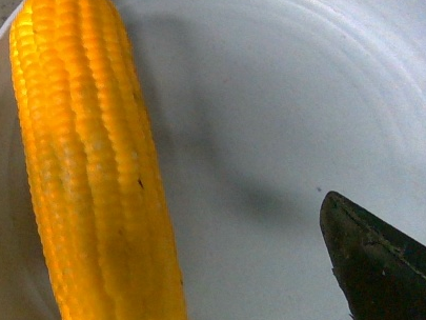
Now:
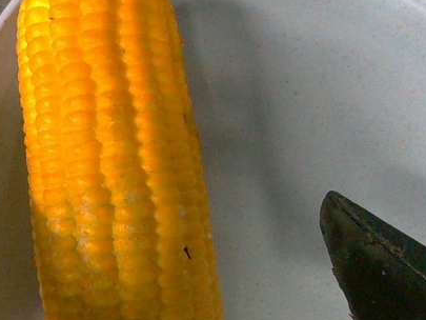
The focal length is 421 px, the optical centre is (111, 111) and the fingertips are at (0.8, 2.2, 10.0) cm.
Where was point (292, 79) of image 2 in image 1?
[221, 71]
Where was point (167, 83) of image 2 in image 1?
[120, 72]
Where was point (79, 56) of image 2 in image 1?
[56, 54]
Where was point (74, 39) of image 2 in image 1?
[51, 44]
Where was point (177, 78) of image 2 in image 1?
[127, 69]
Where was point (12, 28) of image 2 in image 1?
[5, 45]
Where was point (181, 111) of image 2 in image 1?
[131, 90]
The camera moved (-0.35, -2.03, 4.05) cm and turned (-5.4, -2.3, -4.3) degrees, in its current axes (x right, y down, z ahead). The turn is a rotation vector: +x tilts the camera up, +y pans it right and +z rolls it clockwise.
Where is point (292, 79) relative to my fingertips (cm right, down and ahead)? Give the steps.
Match in image 1: (221, 71)
Lens distortion: small
With the camera's turn undone = (221, 71) rotated by (5.4, 2.3, 4.3) degrees = (245, 39)
Shift in x = 245 − 292 = -47 px
Pixels from centre = 245 − 111 = 134 px
Depth = (focal length × move right − pixels from centre × move ahead) / shift = (421 × (-0.35) − 134 × 4.05) / (-47) = (-147.35 − 542.7) / (-47) = -690.05 / (-47) = 14.7 cm
Right of the camera = (x − centre x) × depth / focal length = (292 − 111) × 14.7 / 421 = 6.3 cm
Down from the camera = (y − centre y) × depth / focal length = (79 − 111) × 14.7 / 421 = -1.1 cm
Offset = (right, down, depth) − fingertips = (6.3, -1.1, 14.7) − (0.8, 2.2, 10.0) = (5.5, -3.3, 4.7) cm
Would closing now pinch that exact spot? no
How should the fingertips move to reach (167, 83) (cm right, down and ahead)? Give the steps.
Match in image 1: (120, 72)
Lens distortion: small
With the camera's turn undone = (120, 72) rotated by (5.4, 2.3, 4.3) degrees = (142, 33)
Shift in y = 33 − 83 = -50 px
Pixels from centre = 33 − 111 = -78 px
Depth = (focal length × move down − pixels from centre × move ahead) / shift = (421 × (-2.03) − (-78) × 4.05) / (-50) = (-854.63 − (-315.9)) / (-50) = -538.73 / (-50) = 10.8 cm
Right of the camera = (x − centre x) × depth / focal length = (167 − 111) × 10.8 / 421 = 1.4 cm
Down from the camera = (y − centre y) × depth / focal length = (83 − 111) × 10.8 / 421 = -0.7 cm
Offset = (right, down, depth) − fingertips = (1.4, -0.7, 10.8) − (0.8, 2.2, 10.0) = (0.6, -2.9, 0.8) cm
Would closing now pinch that exact spot? no
